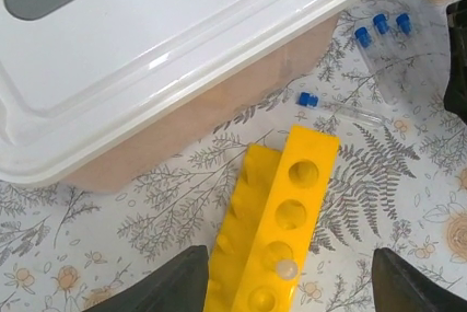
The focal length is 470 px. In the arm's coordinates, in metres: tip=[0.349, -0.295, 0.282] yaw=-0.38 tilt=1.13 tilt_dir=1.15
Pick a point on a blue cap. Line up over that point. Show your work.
Blue cap: pixel (381, 21)
Going straight down, the gripper lands at: (275, 291)
Offset right in the picture ≈ 0.104 m
Offset up in the picture ≈ 0.271 m
Picture right, in the arm's axes = (cos(yaw), sin(yaw)) = (cos(-0.38), sin(-0.38)) = (0.929, -0.371)
Picture up, in the arm's axes = (-sin(yaw), cos(yaw)) = (0.371, 0.929)
Move = offset right × picture right + offset up × picture up = 0.104 × (0.929, -0.371) + 0.271 × (0.371, 0.929) = (0.197, 0.213) m
New position = tip + move = (0.349, -0.295) + (0.197, 0.213) = (0.546, -0.082) m
Length of the move = √(0.197² + 0.213²) = 0.290 m
Lined up before moving (within 0.02 m)? 0.290 ≥ 0.02, so no
